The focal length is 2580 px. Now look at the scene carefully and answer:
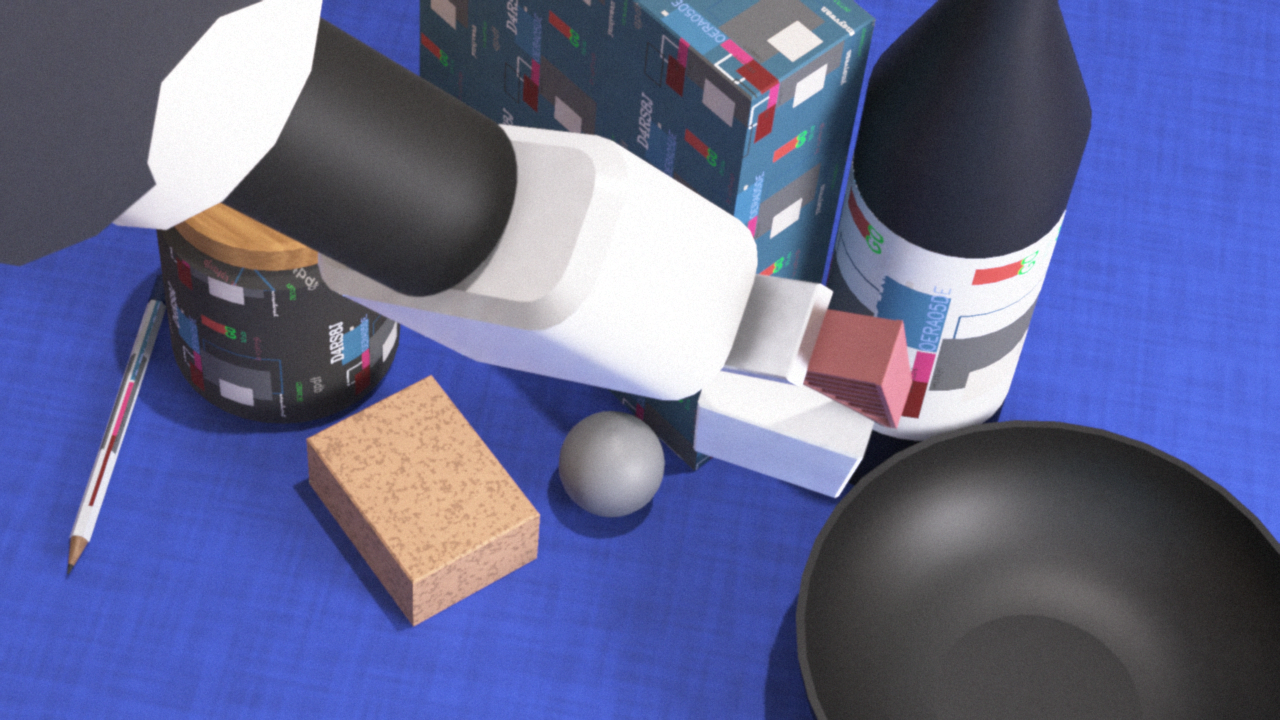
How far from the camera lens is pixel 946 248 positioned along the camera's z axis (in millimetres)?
870

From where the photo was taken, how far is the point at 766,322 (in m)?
0.585

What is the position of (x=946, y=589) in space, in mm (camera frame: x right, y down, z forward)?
(114, 86, 964)

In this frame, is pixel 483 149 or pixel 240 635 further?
pixel 240 635

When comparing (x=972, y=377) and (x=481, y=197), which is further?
(x=972, y=377)

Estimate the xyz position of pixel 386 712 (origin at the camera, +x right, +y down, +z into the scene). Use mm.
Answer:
(-91, 126, 926)

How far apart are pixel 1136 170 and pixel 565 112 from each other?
300mm

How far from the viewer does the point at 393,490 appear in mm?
943

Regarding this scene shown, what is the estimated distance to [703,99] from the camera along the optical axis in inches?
33.17

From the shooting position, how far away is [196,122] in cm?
48.5

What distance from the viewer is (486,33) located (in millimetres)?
932

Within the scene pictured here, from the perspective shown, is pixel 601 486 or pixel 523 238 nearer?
pixel 523 238

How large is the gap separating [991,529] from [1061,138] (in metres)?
0.186

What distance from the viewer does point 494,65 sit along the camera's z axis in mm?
941

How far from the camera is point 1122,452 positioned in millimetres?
958

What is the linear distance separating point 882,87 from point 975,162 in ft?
0.139

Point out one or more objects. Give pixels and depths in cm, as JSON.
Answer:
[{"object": "box", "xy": [423, 499], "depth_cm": 94.2}]

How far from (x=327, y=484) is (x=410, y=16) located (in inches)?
10.12
